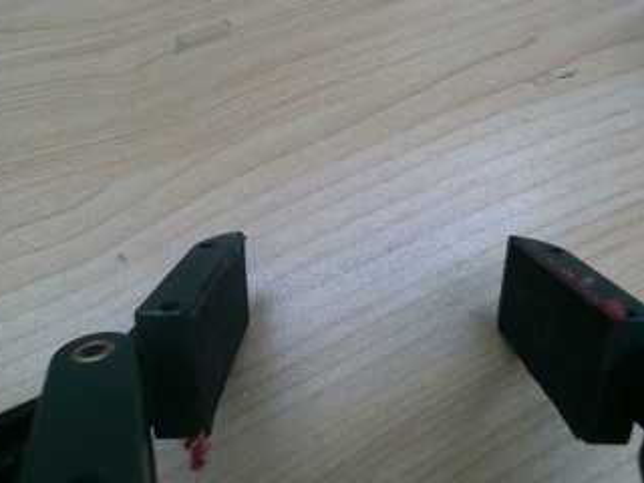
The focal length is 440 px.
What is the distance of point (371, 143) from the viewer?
138 mm

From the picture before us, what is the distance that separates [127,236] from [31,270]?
26 millimetres

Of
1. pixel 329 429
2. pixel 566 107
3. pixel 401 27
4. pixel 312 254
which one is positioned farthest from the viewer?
pixel 401 27

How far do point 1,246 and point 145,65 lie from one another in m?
0.078

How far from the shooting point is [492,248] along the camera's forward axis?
0.119 meters

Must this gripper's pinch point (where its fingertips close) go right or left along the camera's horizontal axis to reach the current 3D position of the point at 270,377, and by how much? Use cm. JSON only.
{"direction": "left", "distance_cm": 2.4}

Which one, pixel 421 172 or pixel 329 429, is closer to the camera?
pixel 329 429

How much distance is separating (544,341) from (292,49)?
131 millimetres

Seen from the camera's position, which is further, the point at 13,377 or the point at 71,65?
the point at 71,65

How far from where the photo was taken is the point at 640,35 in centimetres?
16.2

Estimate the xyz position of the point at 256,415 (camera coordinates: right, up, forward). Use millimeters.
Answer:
(-15, -40, 100)

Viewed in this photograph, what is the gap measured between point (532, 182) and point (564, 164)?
0.014m

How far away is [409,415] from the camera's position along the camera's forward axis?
9.9 cm

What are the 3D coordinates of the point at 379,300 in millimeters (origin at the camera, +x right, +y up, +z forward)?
(15, -15, 113)

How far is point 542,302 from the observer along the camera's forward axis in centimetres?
8.0

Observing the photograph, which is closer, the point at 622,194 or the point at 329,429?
the point at 329,429

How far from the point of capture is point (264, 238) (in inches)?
4.80

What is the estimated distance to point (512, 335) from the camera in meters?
0.101

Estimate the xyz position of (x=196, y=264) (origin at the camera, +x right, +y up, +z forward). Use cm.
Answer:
(-2.2, -0.4, 7.9)

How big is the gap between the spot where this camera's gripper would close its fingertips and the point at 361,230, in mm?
14

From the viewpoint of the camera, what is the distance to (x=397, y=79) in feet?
0.498

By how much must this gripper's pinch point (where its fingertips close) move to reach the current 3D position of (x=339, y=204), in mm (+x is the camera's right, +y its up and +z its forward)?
(-7, 18, 14)

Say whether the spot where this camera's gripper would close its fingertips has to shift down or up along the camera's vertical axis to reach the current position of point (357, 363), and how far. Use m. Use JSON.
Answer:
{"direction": "down", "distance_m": 0.022}

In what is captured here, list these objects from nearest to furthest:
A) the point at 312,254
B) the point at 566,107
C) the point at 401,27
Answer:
the point at 312,254 < the point at 566,107 < the point at 401,27

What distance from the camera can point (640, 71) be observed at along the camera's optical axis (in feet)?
0.499

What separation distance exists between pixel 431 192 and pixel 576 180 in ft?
0.147

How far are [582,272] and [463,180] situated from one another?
0.060m
